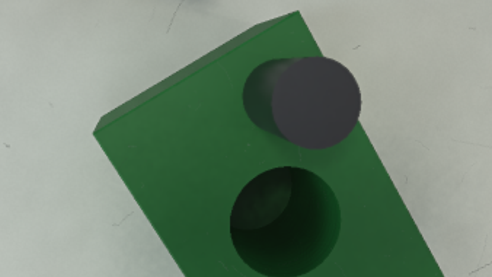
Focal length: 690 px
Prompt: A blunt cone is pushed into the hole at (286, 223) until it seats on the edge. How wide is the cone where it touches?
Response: 1 inch

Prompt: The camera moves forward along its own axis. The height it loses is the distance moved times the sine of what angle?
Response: 79 degrees

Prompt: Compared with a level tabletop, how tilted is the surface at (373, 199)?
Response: 0 degrees

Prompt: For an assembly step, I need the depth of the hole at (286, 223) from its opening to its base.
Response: 2 inches

